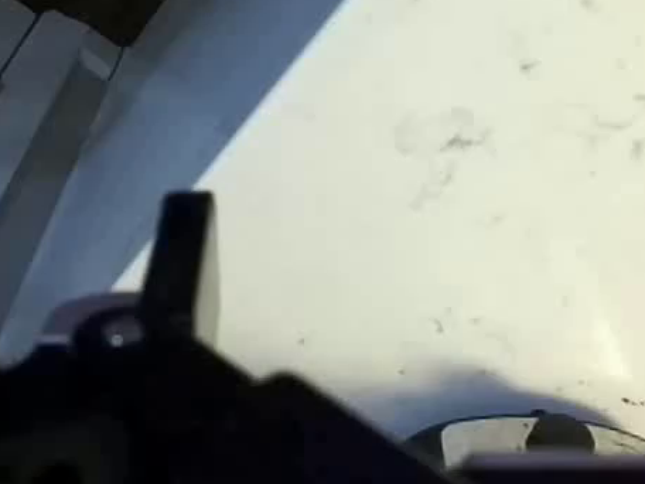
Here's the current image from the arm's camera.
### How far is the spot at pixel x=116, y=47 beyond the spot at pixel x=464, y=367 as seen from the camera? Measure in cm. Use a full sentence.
From the viewpoint, the spot at pixel x=116, y=47 is farther than the spot at pixel x=464, y=367 by approximately 91.2 centimeters.

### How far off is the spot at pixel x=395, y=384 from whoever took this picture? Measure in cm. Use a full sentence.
From the look of it, the spot at pixel x=395, y=384 is 50.6 centimeters from the camera.

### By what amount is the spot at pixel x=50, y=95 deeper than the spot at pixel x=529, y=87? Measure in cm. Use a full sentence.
The spot at pixel x=50, y=95 sits deeper in the scene than the spot at pixel x=529, y=87, by 81.3 centimeters.

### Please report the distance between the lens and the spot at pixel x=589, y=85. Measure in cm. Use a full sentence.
The z-distance from the camera to the spot at pixel x=589, y=85 is 42.0 centimeters.

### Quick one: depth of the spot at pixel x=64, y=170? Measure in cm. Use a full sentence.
The camera is separated from the spot at pixel x=64, y=170 by 114.5 centimeters.

